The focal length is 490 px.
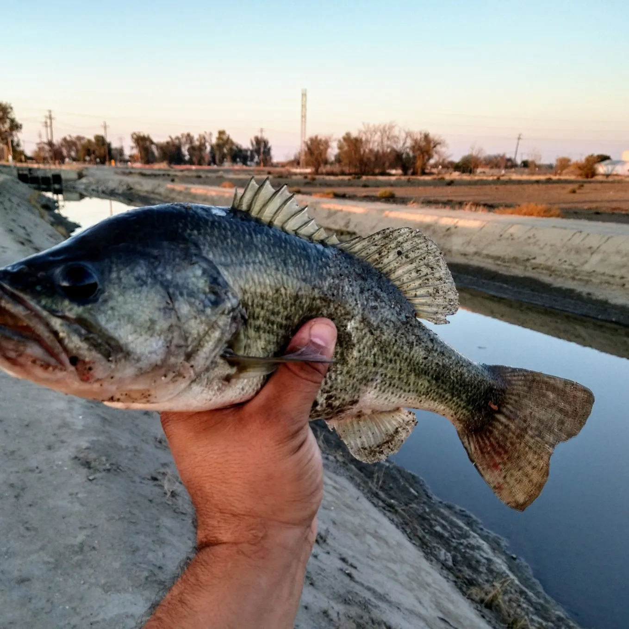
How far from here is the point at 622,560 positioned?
4.98m

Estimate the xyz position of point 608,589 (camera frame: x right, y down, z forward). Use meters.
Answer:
(2.81, 2.63, 4.68)

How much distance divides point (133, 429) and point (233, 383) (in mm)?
3597

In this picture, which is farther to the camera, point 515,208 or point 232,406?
point 515,208

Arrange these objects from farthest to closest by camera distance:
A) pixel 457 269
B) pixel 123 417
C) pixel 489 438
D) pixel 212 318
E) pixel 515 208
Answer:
pixel 515 208 → pixel 457 269 → pixel 123 417 → pixel 489 438 → pixel 212 318

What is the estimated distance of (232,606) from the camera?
1.79 meters

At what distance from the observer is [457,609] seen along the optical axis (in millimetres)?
3885

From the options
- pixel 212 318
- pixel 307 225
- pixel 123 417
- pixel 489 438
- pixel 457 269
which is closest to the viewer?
pixel 212 318

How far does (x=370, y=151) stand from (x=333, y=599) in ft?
246

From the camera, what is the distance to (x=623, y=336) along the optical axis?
11578mm

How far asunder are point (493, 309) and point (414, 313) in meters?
11.9

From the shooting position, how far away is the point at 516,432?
9.65ft

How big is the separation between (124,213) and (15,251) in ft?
37.4

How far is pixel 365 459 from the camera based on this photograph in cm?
289

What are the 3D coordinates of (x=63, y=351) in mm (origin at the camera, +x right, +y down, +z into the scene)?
(-843, 123, 1646)

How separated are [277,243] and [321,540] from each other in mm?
2806

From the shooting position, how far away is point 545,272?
50.3 feet

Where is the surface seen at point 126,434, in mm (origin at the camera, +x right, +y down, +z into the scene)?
(-1849, 1184, 4824)

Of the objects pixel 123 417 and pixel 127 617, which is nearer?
pixel 127 617

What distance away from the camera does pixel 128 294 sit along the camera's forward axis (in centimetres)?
179

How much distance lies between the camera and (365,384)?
246 cm

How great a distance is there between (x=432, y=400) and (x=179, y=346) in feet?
4.99

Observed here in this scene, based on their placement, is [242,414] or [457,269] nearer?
[242,414]
